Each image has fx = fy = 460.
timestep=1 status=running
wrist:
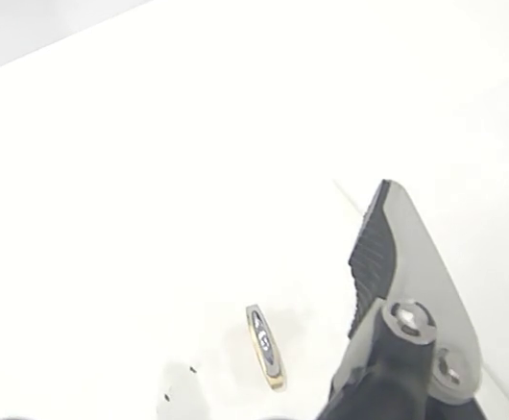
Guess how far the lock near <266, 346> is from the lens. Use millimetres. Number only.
303

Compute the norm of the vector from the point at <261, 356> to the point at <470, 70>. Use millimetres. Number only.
268

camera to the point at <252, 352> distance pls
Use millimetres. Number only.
311

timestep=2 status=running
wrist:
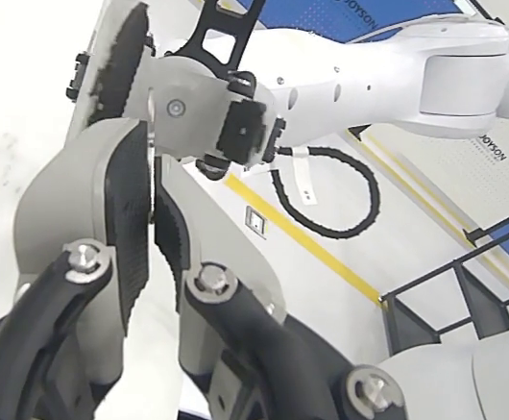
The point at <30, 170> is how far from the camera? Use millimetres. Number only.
389

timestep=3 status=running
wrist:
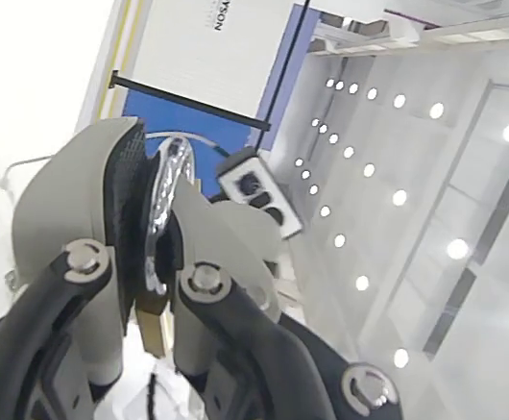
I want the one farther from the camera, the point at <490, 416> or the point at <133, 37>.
point at <490, 416>

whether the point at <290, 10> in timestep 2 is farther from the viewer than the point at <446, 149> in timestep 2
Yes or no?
No.

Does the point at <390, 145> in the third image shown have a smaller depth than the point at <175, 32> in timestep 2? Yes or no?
No.

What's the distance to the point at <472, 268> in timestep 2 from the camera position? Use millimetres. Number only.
3624

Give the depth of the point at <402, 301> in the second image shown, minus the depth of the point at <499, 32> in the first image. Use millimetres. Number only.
2207

